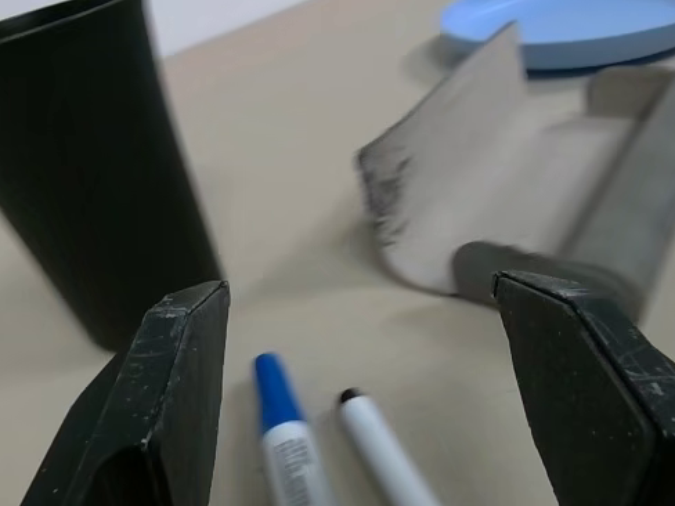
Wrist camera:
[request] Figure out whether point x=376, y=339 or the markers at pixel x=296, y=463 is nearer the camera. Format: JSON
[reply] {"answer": "markers at pixel x=296, y=463"}
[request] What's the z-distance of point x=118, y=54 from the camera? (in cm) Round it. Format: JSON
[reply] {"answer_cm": 14}
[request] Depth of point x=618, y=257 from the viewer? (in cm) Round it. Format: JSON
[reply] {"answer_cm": 15}
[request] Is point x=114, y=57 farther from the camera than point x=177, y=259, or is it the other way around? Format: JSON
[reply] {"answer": "point x=177, y=259"}
